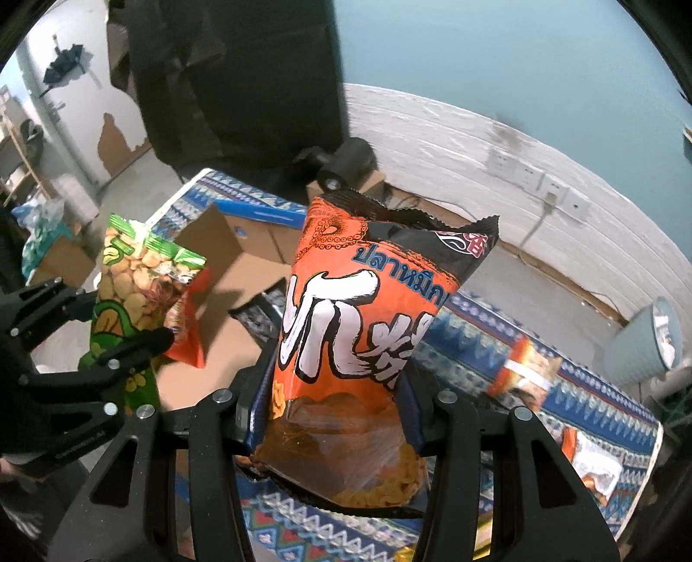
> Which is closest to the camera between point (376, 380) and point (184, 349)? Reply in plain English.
point (376, 380)
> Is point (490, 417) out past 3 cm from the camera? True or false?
True
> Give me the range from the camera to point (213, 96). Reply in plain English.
Approximately 44.4 cm.
